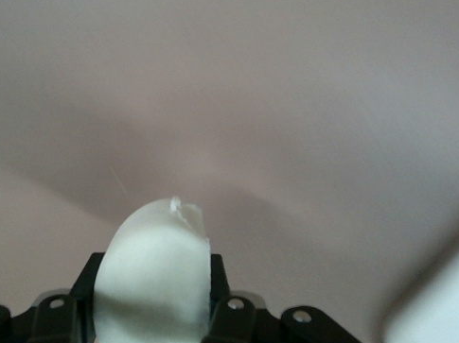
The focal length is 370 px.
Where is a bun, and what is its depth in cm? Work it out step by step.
Position in the image: (153, 259)
Opposite edges: (95, 284), (210, 284)
Span in pixels = 210 - 95 = 115 px
Real span ~ 4.2 cm
Depth = focal length * real span / span in pixels = 370 * 4.2 / 115 = 13.5 cm
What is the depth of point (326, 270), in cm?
23.3
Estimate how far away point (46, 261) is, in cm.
24.6
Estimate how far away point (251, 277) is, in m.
0.238
